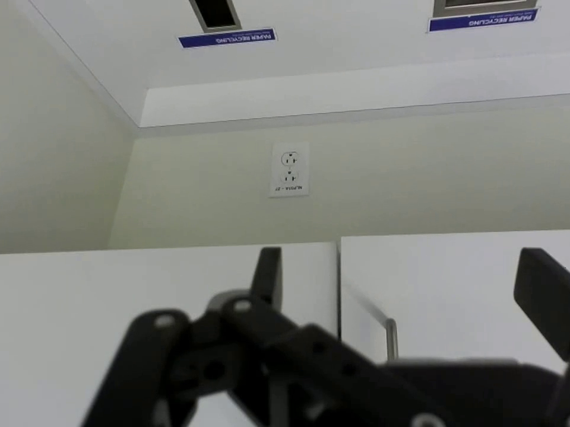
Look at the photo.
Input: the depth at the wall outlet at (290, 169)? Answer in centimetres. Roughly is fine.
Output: 82 cm or so.
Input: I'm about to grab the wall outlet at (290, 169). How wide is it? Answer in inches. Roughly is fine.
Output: The wall outlet at (290, 169): about 3 in.
